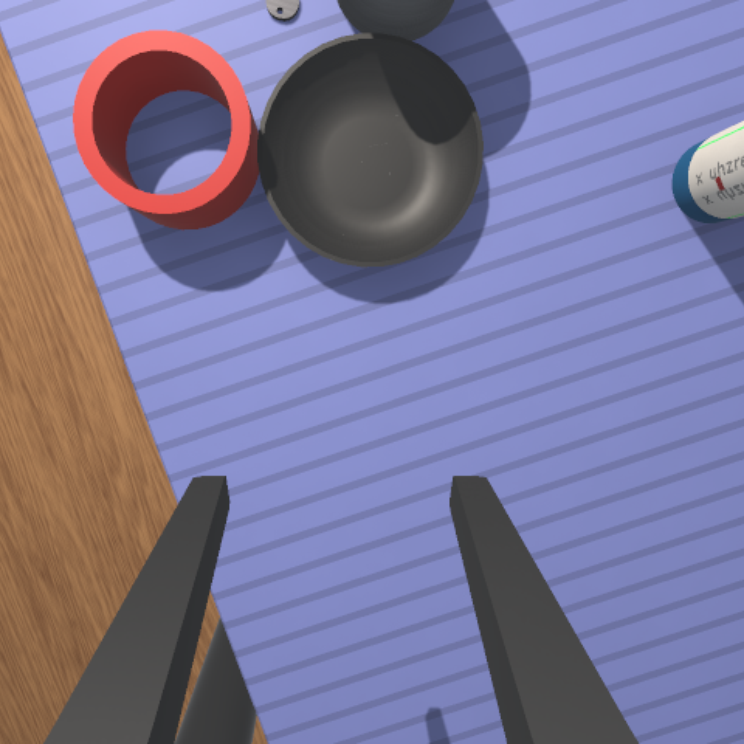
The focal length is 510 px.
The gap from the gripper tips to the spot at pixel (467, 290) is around 9.7 inches.
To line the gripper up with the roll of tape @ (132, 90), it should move 4.8 inches left and 2.9 inches up.
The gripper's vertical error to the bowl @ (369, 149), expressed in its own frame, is 1.6 inches up.
